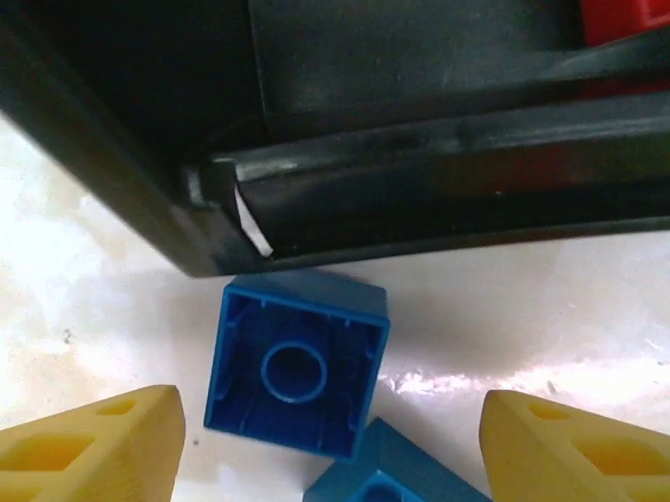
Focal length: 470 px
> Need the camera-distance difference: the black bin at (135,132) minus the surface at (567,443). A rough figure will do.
My estimate is -2 centimeters.
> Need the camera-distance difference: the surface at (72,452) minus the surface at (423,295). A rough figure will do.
My estimate is -4 centimeters.
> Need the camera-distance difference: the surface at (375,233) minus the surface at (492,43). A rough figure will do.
My estimate is -2 centimeters.
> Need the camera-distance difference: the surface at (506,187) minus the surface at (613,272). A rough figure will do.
My estimate is -4 centimeters.
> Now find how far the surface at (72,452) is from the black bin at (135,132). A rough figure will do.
The distance is about 5 centimeters.
